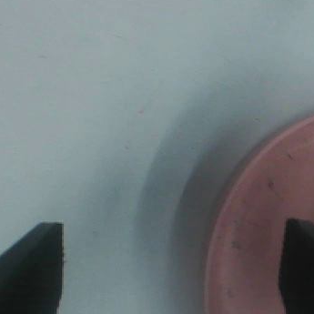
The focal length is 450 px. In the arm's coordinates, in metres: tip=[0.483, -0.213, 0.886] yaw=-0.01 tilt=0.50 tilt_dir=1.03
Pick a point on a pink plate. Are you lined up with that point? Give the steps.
Pink plate: at (309, 181)
Spot straight below the gripper: (103, 209)
Error right in the picture ~ 0.122 m
Error up in the picture ~ 0.014 m
Picture right, in the arm's axes = (cos(yaw), sin(yaw)) = (cos(-0.01), sin(-0.01)) = (1.000, -0.010)
Picture up, in the arm's axes = (-sin(yaw), cos(yaw)) = (0.010, 1.000)
Move = error right * picture right + error up * picture up = 0.122 * (1.000, -0.010) + 0.014 * (0.010, 1.000) = (0.122, 0.013) m
Goal = tip + move = (0.483, -0.213) + (0.122, 0.013) = (0.605, -0.200) m
Length of the move = sqrt(0.122**2 + 0.013**2) = 0.123 m
Lined up (within 0.02 m)? 0.123 >= 0.02, so no
